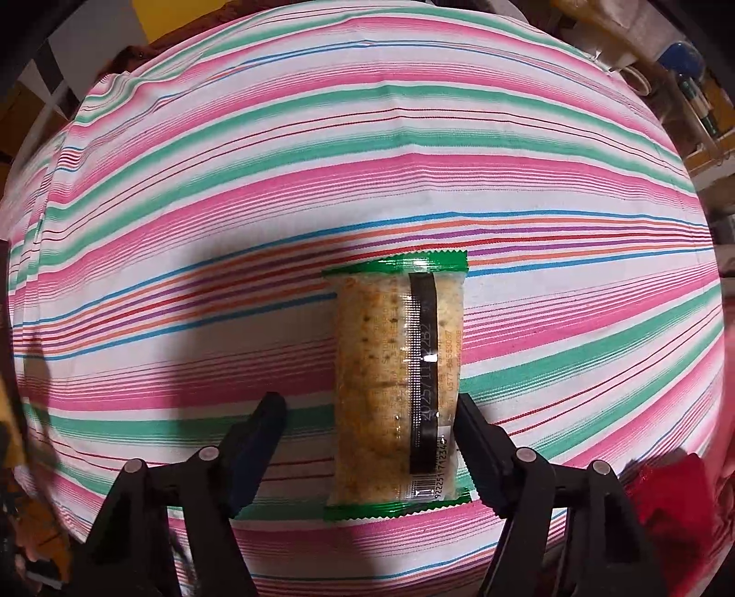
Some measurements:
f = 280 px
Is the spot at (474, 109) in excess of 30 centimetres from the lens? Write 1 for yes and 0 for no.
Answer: 0
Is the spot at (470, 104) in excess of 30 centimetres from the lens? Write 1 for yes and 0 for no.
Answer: 0
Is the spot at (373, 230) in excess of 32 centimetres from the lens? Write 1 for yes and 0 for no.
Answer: 0
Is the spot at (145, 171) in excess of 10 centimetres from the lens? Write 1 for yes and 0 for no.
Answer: 1
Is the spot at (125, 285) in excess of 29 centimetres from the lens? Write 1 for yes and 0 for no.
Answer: 0
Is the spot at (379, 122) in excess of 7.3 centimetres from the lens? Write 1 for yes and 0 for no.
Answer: 1
